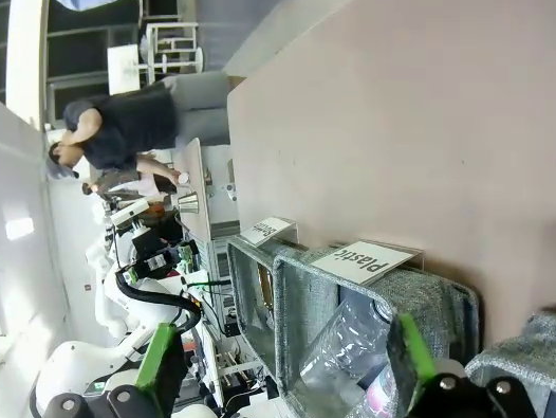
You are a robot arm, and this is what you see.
Distance of the surface at (20, 84) from the lens?
a: 15 ft b: 64 ft c: 31 ft d: 7 ft
a
How far from the camera would you say the surface at (121, 66) is?
a: 14 ft b: 23 ft
a
How far does the surface at (45, 127) lie from the point of view of this shot?
a: 10 ft b: 16 ft
b
How much more depth does the surface at (246, 6) have than the surface at (404, 380)?
a: 17 ft b: 9 ft
b
How far apart, point to point, are the surface at (20, 84) and the surface at (45, 127)?
a: 3 ft b: 5 ft
a
